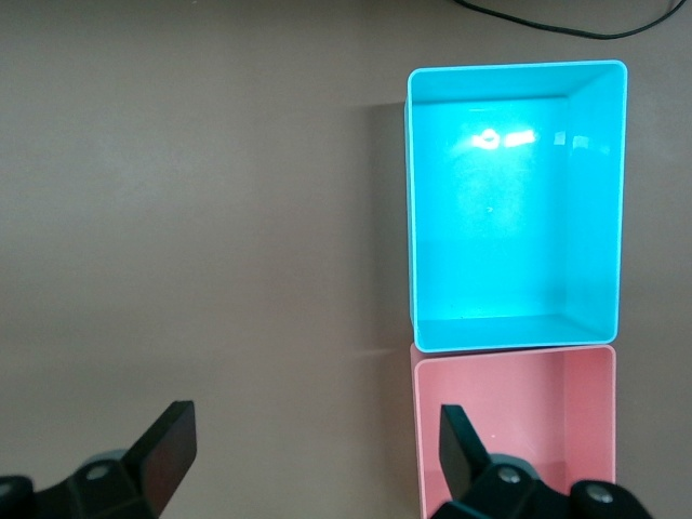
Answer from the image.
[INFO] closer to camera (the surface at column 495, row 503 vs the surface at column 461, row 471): surface at column 495, row 503
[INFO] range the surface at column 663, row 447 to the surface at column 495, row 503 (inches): 27.7
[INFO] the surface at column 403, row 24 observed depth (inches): 21.3
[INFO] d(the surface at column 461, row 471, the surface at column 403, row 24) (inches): 22.1
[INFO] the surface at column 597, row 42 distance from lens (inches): 21.4
